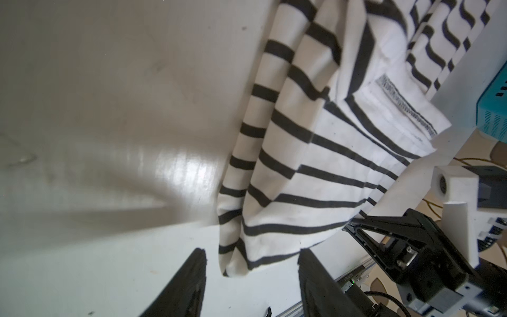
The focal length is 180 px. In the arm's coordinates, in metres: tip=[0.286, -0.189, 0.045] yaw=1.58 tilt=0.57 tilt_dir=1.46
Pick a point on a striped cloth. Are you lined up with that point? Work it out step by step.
Striped cloth: at (342, 118)
Spot straight below the gripper: (228, 224)
Offset right in the picture ≈ 0.068 m
Offset up in the picture ≈ 0.059 m
Picture right, in the arm's axes = (cos(yaw), sin(yaw)) = (cos(1.58), sin(1.58)) = (-0.009, 1.000)
Picture up, in the arm's axes = (-sin(yaw), cos(yaw)) = (-1.000, -0.009)
Move = offset right × picture right + offset up × picture up = 0.068 × (-0.009, 1.000) + 0.059 × (-1.000, -0.009) = (-0.060, 0.067) m
Goal = tip + move = (0.286, -0.189) + (-0.060, 0.067) = (0.226, -0.122) m
Length of the move = √((-0.060)² + 0.067²) = 0.090 m
Lined up (within 0.02 m)? 0.090 ≥ 0.02, so no
